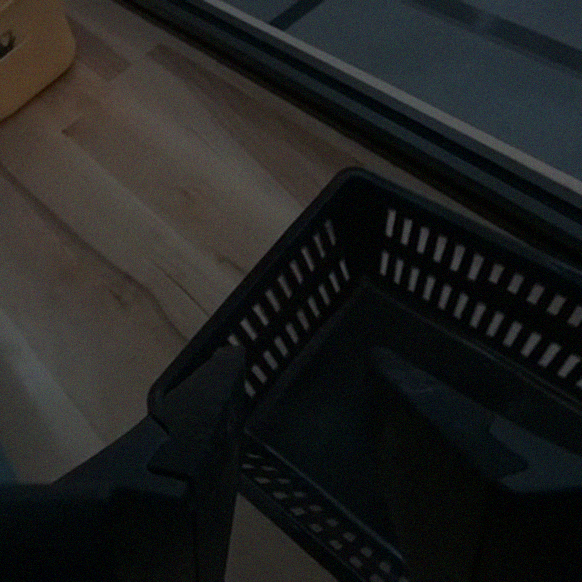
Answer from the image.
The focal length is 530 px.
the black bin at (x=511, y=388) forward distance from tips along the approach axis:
2.9 inches
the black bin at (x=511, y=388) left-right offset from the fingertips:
3.2 inches right
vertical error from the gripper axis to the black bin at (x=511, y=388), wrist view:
1.9 inches down
